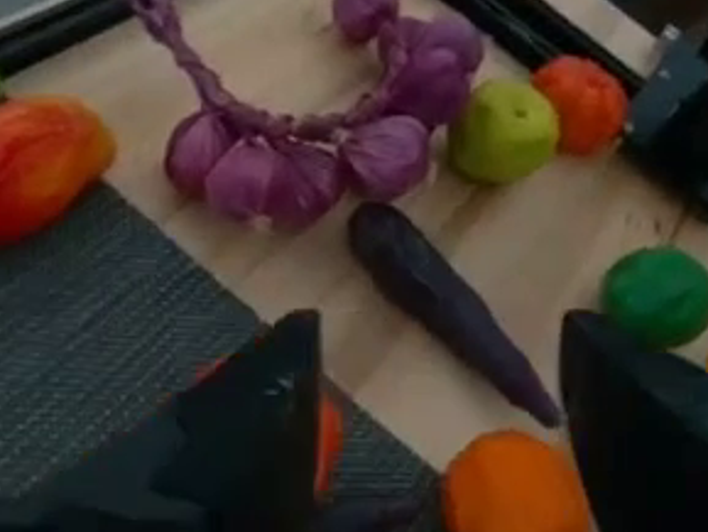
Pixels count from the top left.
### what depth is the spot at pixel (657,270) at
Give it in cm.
The spot at pixel (657,270) sits about 50.6 centimeters away.

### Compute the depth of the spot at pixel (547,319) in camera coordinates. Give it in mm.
Around 521 millimeters.

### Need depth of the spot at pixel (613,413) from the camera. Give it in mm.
The camera is 87 millimeters from the spot at pixel (613,413).

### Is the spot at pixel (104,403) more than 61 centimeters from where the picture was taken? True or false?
False.

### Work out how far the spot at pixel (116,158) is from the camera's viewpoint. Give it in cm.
Around 46.4 centimeters.

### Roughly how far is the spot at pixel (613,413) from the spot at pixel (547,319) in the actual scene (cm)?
About 44.5 centimeters apart.

